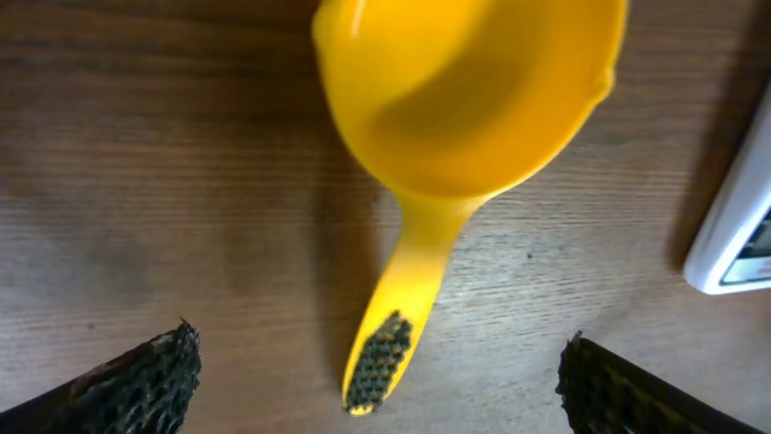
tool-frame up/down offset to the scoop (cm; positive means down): -5.9
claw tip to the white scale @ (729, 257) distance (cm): 15.9
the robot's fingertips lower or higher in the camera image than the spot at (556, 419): higher
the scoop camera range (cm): 10.3
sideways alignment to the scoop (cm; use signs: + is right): 2.2
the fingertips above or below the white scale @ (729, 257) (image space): below
